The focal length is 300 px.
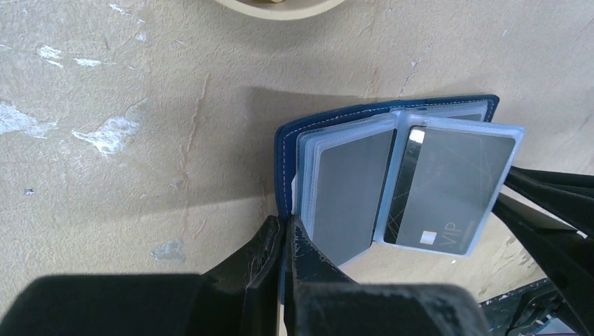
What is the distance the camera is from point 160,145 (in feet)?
0.428

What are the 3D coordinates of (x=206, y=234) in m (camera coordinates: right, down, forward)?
(-0.051, 0.035, 0.162)

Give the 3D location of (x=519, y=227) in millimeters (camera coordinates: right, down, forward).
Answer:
(124, 32, 170)

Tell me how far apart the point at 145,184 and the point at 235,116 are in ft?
0.169

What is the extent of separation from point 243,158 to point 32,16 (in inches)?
3.52

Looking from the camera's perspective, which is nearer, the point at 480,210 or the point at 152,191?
the point at 152,191

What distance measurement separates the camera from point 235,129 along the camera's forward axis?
0.140 meters

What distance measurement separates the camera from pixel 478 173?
0.168 m

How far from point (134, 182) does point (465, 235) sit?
0.190 m

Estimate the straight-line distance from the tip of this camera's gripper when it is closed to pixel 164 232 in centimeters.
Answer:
6.2

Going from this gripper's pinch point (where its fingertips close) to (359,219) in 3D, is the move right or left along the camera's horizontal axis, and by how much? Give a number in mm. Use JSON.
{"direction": "right", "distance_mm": 42}

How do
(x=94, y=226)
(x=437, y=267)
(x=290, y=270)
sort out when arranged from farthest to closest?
(x=437, y=267) → (x=94, y=226) → (x=290, y=270)

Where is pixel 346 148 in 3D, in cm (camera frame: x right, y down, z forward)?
(2.1, -1.1, 14.4)

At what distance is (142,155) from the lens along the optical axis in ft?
0.425

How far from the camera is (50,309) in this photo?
0.100 ft

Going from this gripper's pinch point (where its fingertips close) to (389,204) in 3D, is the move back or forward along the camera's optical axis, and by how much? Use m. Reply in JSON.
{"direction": "forward", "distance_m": 0.036}

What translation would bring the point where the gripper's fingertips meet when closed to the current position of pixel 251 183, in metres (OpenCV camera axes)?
(-0.018, -0.018, 0.009)

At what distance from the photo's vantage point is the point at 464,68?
173mm

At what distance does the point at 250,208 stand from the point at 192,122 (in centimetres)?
5.7

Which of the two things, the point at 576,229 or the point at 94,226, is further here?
the point at 576,229

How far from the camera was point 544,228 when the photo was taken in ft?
0.532

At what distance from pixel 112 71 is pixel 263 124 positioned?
64 mm

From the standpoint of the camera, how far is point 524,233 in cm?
16.7

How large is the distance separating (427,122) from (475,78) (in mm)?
52

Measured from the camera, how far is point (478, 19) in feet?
0.526

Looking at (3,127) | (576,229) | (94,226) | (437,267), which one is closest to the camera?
(3,127)

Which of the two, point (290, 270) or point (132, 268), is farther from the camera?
point (132, 268)
